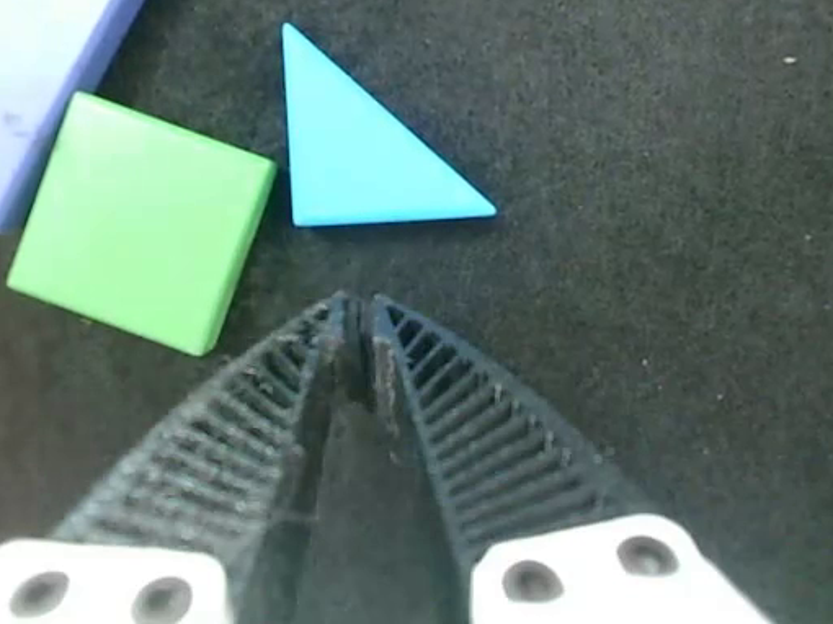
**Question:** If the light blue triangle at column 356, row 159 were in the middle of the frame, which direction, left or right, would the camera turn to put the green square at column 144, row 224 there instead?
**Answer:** Left.

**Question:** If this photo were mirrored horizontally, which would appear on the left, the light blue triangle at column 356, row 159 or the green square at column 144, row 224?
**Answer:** The light blue triangle.

